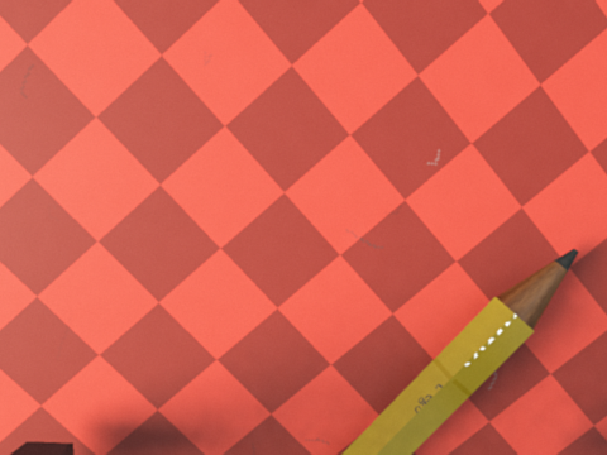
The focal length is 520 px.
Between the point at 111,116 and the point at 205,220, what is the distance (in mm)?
26

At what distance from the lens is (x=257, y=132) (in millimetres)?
100

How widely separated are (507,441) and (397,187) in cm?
6.4

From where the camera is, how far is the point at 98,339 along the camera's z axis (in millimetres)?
107

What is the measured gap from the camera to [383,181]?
0.103m

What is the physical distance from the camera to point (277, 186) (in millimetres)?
102

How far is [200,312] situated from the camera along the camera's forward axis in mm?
107

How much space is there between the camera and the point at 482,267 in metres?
0.107

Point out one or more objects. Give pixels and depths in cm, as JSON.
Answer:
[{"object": "pencil", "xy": [463, 364], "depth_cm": 10.0}]

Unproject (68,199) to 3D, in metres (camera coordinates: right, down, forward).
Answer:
(-0.046, -0.006, 0.101)

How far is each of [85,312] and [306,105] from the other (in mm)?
61

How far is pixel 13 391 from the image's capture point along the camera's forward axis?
109mm

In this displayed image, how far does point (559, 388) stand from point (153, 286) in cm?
9.1

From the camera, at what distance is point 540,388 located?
11.3 cm

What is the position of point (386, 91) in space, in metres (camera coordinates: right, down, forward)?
(0.016, -0.026, 0.099)
